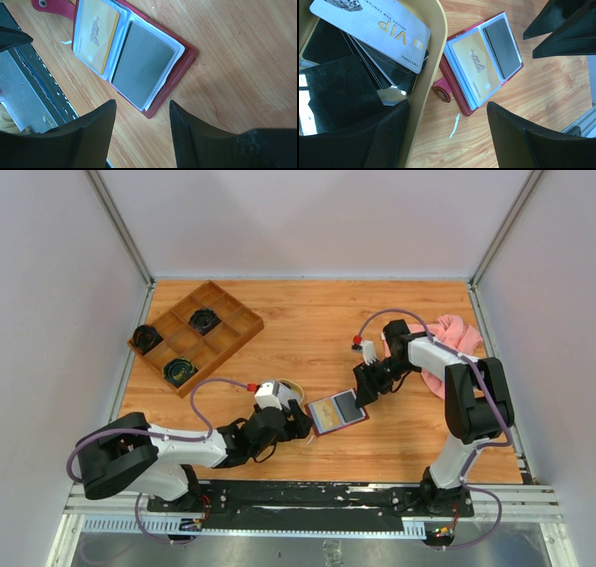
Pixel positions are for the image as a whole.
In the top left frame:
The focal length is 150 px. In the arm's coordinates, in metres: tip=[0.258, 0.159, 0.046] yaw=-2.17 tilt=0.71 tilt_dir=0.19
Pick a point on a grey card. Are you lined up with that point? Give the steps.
Grey card: at (141, 66)
Where the gripper would land if lowered vertically: (152, 94)
Offset right in the image: about -0.012 m
Offset up in the image: about 0.030 m
Image right, in the arm's axes = (cos(yaw), sin(yaw)) = (cos(-2.17), sin(-2.17)) = (-0.564, -0.826)
Image up, in the arm's axes = (-sin(yaw), cos(yaw)) = (0.826, -0.564)
Move = offset right * image right + offset up * image up = -0.012 * (-0.564, -0.826) + 0.030 * (0.826, -0.564) = (0.032, -0.007) m
Target = tip + move = (0.258, 0.159) + (0.032, -0.007) = (0.290, 0.152) m
Length of the move = sqrt(0.032^2 + (-0.007)^2) = 0.033 m
Lined up (within 0.02 m)? 0.033 >= 0.02, so no
